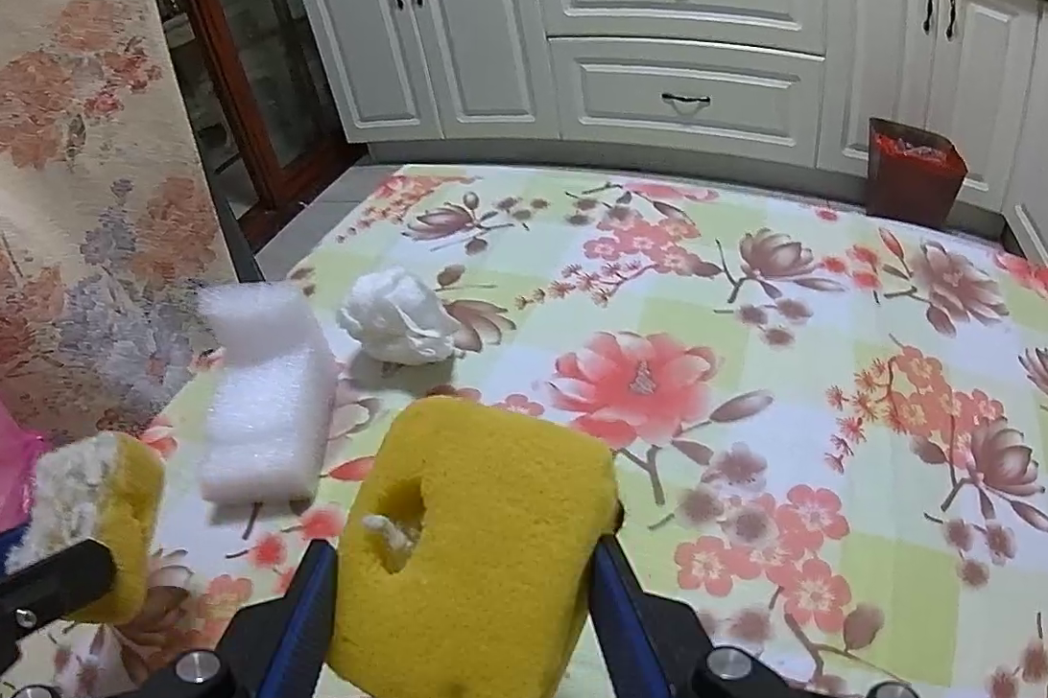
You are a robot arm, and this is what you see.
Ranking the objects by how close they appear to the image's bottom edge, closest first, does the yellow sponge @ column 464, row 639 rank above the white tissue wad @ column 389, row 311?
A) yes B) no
A)
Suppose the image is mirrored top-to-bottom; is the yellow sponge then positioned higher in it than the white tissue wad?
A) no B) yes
B)
